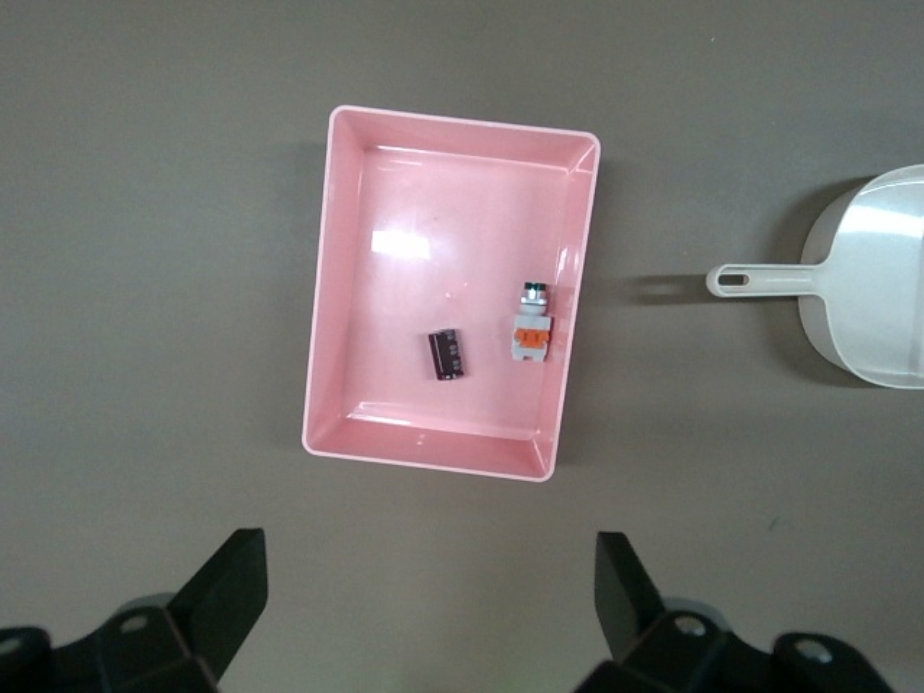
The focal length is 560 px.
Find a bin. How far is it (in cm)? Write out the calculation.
Pixel: (321, 289)
Opposite edges: (427, 467), (466, 119)
Size in the image = sqrt((466 - 427)^2 + (467 - 119)^2) = 350 px
Physical size ≈ 32.2 cm
Depth = focal length * physical size / size in the image = 560 * 32.2 / 350 = 51.5 cm
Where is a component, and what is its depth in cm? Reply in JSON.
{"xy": [530, 329], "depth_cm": 57.9}
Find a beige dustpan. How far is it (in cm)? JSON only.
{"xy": [872, 282], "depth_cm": 59.9}
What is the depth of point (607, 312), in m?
0.609
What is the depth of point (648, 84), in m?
0.579
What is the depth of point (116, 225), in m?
0.604
